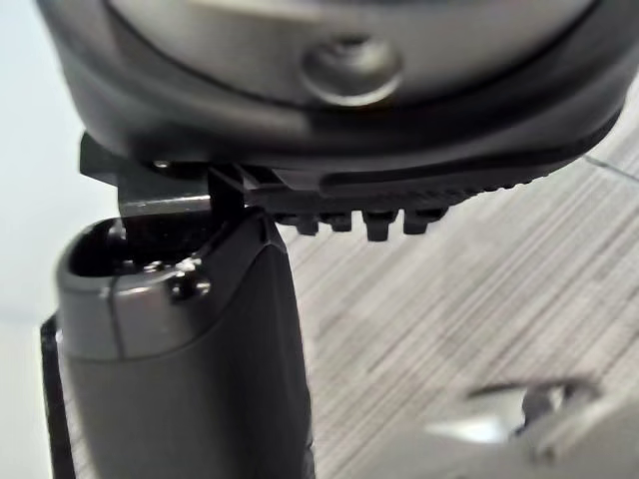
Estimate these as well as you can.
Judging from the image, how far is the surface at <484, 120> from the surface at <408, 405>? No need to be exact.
62 cm
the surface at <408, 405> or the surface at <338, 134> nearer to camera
the surface at <338, 134>
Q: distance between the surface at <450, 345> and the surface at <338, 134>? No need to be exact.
61 cm
